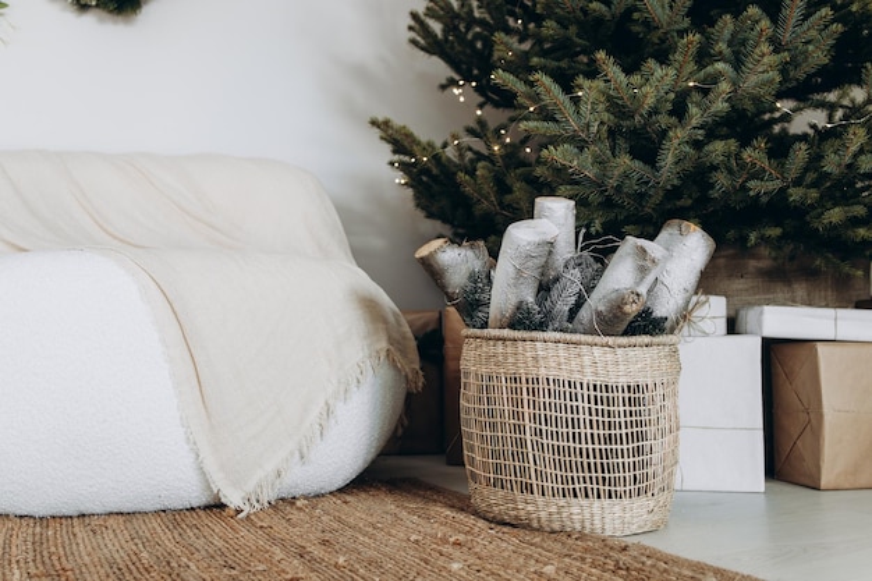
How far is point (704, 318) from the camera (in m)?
1.557
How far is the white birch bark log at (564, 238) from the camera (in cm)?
130.2
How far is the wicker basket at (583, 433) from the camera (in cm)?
120.1
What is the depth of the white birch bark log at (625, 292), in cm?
119.9
